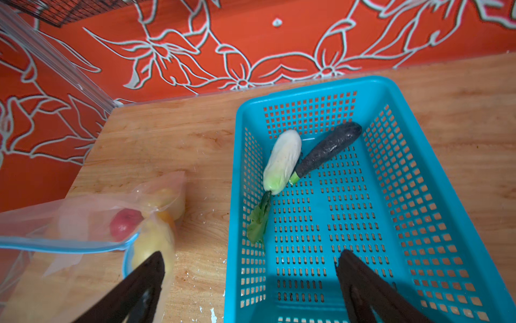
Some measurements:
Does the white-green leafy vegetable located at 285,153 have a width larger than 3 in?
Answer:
nope
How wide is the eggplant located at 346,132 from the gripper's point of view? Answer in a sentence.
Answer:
The estimated width of the eggplant located at 346,132 is 1.4 in.
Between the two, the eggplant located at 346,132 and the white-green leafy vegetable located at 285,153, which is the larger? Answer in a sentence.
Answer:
The bigger of the two, the eggplant located at 346,132 or the white-green leafy vegetable located at 285,153, is the eggplant.
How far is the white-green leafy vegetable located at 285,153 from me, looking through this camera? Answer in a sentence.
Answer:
Looking through the camera, the white-green leafy vegetable located at 285,153 is about 13.3 in away.
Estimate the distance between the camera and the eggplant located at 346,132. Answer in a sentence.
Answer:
The image puts the eggplant located at 346,132 at a depth of 13.1 in.
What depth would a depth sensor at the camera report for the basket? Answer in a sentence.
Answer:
The image puts the basket at a depth of 11.9 in.
